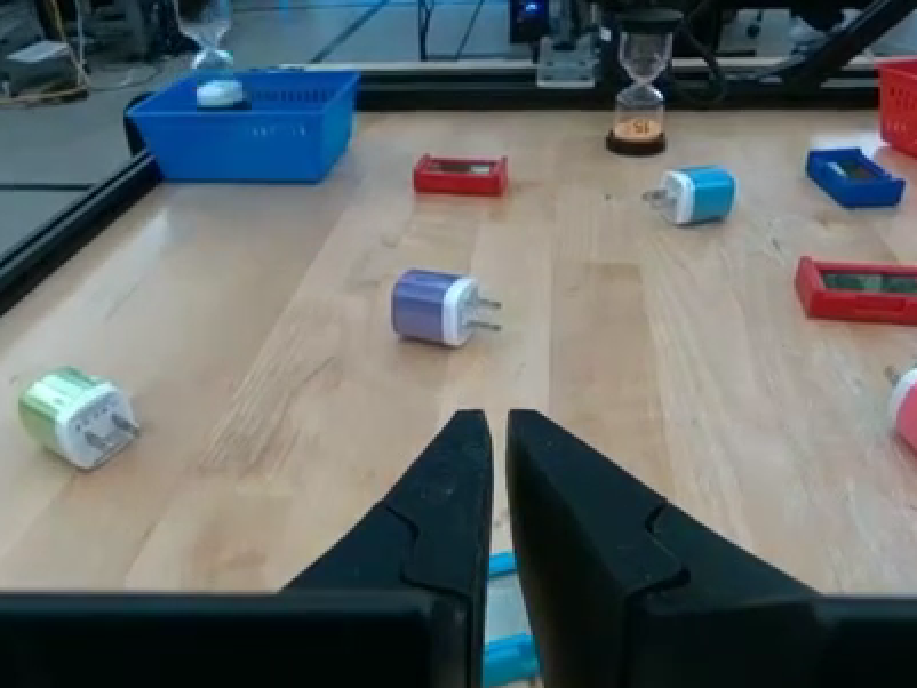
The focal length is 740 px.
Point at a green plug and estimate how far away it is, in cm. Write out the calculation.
Pixel: (78, 412)
Opposite edges: (42, 378), (116, 452)
Apparent span = √((116 - 42)² + (452 - 378)²) = 105 px
True span ≈ 4.3 cm
Depth = focal length · true span / apparent span = 740 · 4.3 / 105 = 30.3 cm
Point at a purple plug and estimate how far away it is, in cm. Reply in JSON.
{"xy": [437, 309], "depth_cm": 34.5}
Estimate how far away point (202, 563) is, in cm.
25.7
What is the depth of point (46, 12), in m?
3.893
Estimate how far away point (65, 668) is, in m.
0.036
